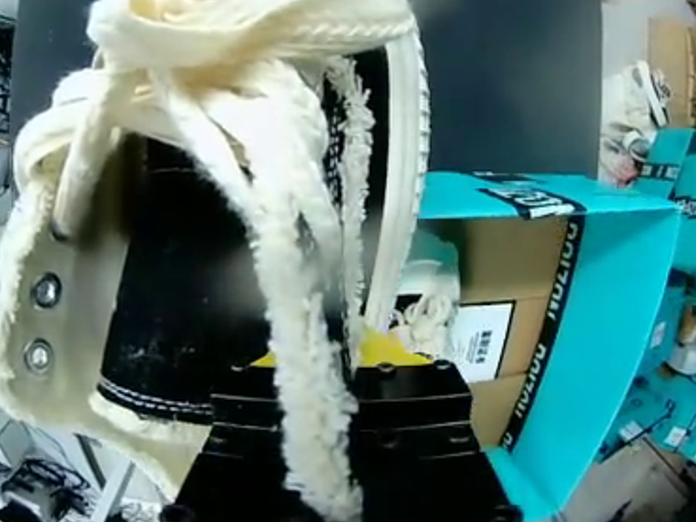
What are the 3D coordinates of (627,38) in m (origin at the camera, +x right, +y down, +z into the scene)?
(1.034, -0.746, 1.008)

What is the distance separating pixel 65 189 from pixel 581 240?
43.9 cm

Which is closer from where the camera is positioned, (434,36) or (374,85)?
(374,85)

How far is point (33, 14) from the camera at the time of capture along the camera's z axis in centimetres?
26.9

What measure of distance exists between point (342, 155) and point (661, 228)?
32.7 cm

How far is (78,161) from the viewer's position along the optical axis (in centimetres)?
7.5

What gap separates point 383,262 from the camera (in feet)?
0.365

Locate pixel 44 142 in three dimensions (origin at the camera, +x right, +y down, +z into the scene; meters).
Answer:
(-0.075, -0.025, 0.073)

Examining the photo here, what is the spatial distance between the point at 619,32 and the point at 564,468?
1408 mm

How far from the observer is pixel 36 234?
76 millimetres

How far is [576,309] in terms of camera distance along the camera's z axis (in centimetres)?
38.6

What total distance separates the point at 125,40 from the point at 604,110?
1466 millimetres

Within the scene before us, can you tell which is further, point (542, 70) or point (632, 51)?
point (632, 51)

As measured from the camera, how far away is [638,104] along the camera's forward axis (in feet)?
3.489

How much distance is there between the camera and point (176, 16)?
69 millimetres

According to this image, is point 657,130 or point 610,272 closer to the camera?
point 610,272

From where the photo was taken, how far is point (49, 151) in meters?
0.075

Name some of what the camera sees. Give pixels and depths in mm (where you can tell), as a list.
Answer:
- shoe (214,170)
- shoebox (570,304): 395 mm
